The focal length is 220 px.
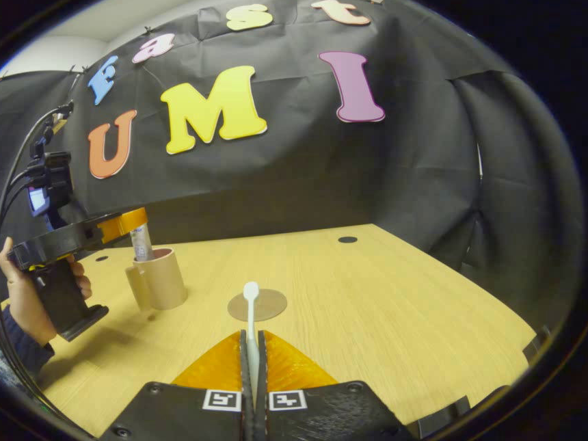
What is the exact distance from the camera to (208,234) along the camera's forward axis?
683 millimetres

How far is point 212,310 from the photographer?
0.279m

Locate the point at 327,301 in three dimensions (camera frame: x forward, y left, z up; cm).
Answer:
(29.0, -5.2, -12.9)

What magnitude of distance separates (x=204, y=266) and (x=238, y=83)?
0.656m

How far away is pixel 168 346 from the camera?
0.190 meters

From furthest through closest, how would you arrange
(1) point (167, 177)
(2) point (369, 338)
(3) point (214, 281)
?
(1) point (167, 177) > (3) point (214, 281) > (2) point (369, 338)

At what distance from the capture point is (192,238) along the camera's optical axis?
2.236 ft

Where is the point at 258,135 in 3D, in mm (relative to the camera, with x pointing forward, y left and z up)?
(610, 96, 293)

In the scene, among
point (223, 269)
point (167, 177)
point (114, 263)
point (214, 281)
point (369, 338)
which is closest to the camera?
point (369, 338)

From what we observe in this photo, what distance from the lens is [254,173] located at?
2.079 ft

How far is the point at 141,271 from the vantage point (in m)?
0.252

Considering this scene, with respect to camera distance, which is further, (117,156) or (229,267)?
(117,156)

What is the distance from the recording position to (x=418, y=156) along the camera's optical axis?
1.919ft

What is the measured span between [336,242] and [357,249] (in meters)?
0.080

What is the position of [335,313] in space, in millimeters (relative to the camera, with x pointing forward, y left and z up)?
(260, -58, -135)

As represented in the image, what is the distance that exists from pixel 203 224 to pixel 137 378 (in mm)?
591

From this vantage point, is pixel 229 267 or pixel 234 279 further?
pixel 229 267

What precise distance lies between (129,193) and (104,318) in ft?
1.974

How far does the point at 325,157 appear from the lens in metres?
0.617

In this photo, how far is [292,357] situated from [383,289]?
9.94 inches

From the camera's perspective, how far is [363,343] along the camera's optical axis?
19.6 centimetres

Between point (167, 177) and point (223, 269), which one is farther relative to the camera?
point (167, 177)

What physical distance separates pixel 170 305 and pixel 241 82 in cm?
74.3
